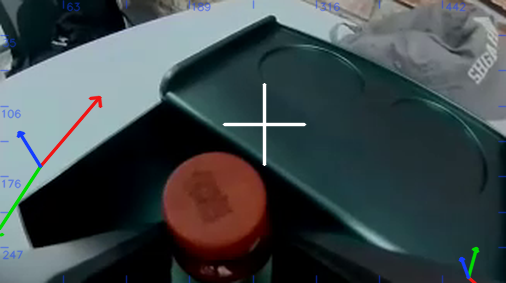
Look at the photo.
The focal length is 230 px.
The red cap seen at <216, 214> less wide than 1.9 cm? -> No.
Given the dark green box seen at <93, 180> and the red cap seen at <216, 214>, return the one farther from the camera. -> The dark green box.
